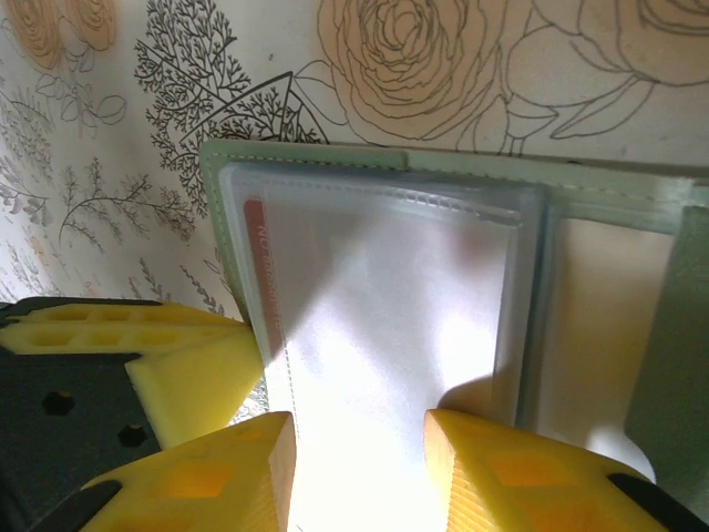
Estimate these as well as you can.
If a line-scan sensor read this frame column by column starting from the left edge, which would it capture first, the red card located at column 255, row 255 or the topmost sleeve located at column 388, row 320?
the red card
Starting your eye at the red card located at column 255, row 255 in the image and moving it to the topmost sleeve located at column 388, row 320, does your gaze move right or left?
right
